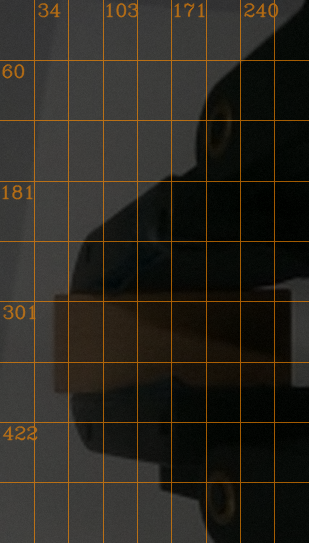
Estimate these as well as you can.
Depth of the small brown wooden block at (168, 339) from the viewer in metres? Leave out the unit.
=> 0.101
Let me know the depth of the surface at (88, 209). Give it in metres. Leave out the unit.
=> 0.163
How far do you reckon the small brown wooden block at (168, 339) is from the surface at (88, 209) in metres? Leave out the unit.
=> 0.070
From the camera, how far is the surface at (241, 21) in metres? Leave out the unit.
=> 0.157
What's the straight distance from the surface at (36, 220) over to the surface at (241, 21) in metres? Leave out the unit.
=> 0.068
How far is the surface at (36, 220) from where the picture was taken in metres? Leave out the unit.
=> 0.167
